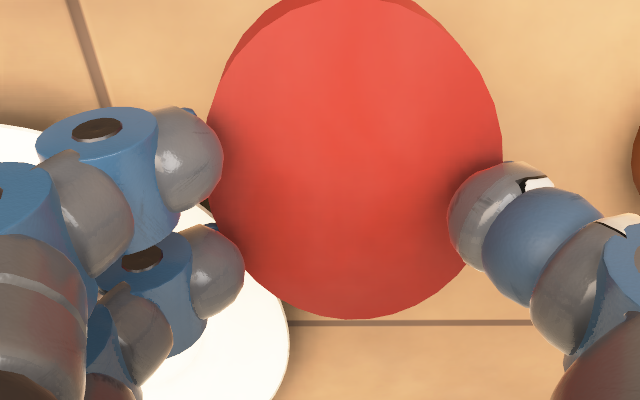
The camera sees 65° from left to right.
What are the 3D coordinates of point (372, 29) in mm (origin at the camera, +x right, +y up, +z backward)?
(10, 33, -95)

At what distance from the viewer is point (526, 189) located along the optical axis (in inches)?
3.83

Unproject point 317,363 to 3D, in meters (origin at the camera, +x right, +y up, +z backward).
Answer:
(-0.001, -0.088, -0.270)

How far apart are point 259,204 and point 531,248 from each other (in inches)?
2.38

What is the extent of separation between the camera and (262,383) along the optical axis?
0.253 metres

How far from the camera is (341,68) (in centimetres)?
10.0

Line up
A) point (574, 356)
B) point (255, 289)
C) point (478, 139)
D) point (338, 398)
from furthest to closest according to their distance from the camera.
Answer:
1. point (338, 398)
2. point (255, 289)
3. point (478, 139)
4. point (574, 356)

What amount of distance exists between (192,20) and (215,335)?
0.482 feet

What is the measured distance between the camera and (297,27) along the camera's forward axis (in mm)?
95

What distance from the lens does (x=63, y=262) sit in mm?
70

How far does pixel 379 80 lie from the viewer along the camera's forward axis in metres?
0.101

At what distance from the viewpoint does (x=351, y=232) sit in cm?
12.3

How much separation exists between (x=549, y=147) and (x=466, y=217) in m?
0.109

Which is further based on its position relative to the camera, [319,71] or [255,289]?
[255,289]

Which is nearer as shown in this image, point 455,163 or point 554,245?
point 554,245

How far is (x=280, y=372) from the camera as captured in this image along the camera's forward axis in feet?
0.809

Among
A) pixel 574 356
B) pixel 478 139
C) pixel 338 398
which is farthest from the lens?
pixel 338 398

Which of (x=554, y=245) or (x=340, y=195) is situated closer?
(x=554, y=245)

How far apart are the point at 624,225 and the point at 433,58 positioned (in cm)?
4.5

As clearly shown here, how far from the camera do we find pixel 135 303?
9.9 cm

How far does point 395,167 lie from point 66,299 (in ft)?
0.235

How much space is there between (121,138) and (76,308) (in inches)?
1.29

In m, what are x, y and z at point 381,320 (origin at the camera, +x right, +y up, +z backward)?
(0.031, -0.060, -0.248)
